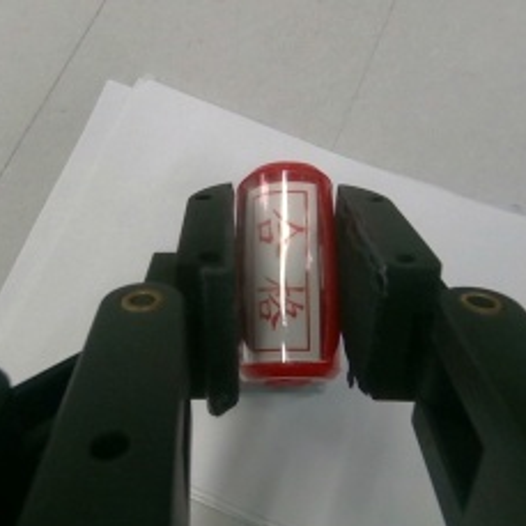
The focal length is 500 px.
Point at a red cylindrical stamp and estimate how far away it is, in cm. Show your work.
Pixel: (285, 223)
Endpoints: (283, 163), (291, 381)
Size in pixels = √((291 − 283)² + (381 − 163)²) = 218 px
Physical size ≈ 4.7 cm
Distance from the camera = focal length × physical size / size in pixels = 500 × 4.7 / 218 = 10.8 cm
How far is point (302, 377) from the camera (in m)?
0.10
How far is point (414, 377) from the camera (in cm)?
8.8
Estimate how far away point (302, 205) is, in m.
0.11
